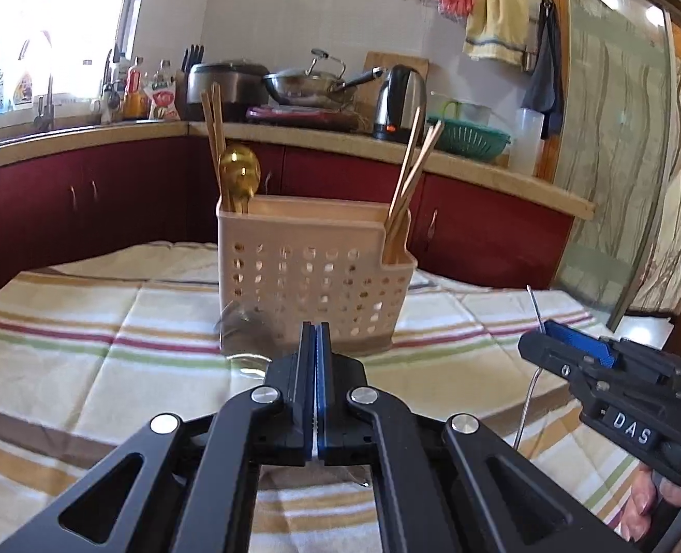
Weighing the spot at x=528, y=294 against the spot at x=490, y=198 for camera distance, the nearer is the spot at x=528, y=294.
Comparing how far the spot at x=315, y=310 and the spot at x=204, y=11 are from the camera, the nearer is the spot at x=315, y=310.
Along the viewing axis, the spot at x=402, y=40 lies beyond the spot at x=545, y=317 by 53.5 cm.
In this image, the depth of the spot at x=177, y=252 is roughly 49.8 cm.
